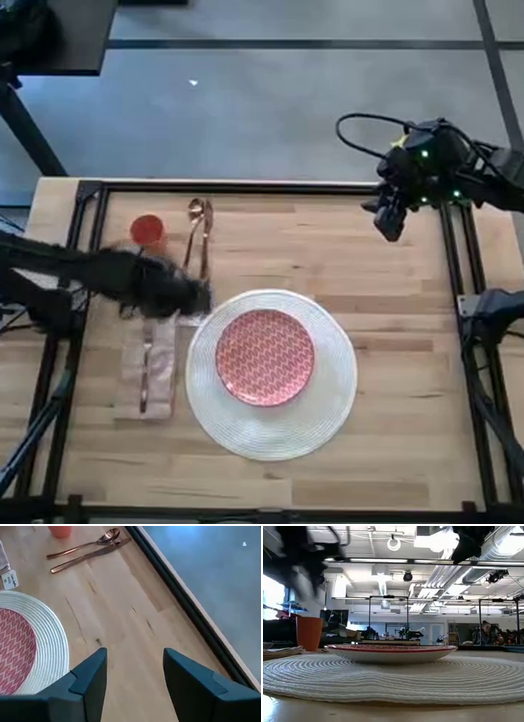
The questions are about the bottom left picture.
Query: how far the surface at [227, 618] from the surface at [175, 614]
Roughly is fine. Answer in a sentence.
Result: A string stretched from the surface at [227, 618] to the surface at [175, 614] would measure 1068 mm.
Query: How far is it from the surface at [207, 625] over to the surface at [109, 602]? Roughly is fine. Answer in a sentence.
Result: The segment joining the surface at [207, 625] and the surface at [109, 602] has a length of 222 mm.
Query: In this photo, does the surface at [31, 574] lie less than 200 mm from the point the shot was taken from?
Result: No.
Query: How distant is the surface at [50, 704] from the surface at [207, 683]? Roughly is fine. Answer in a sentence.
Result: As the crow flies, the surface at [207, 683] to the surface at [50, 704] is 54 mm.
